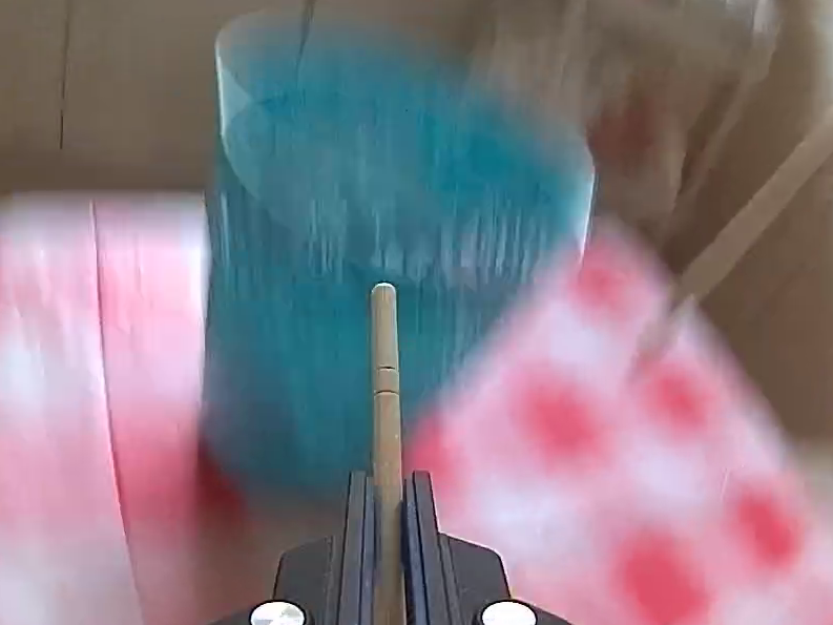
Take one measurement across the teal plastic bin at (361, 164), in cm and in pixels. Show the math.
Actual size ~ 10.2 cm
Edge pixels: (212, 250), (536, 269)
Apparent size = sqrt((536 - 212)**2 + (269 - 250)**2) = 325 px
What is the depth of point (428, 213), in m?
0.27
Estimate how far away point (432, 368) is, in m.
0.21
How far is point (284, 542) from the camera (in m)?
0.27
